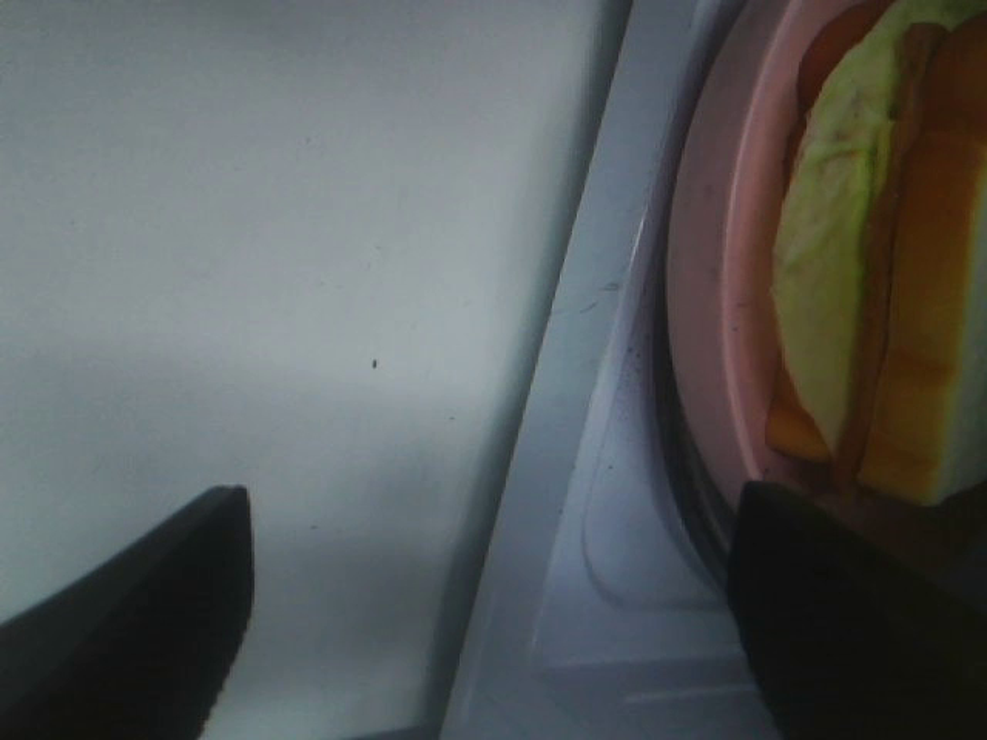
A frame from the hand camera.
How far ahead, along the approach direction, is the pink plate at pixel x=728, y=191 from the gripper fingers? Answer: 86 mm
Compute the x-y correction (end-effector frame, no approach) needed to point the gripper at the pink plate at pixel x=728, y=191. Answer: Right 59 mm and up 39 mm
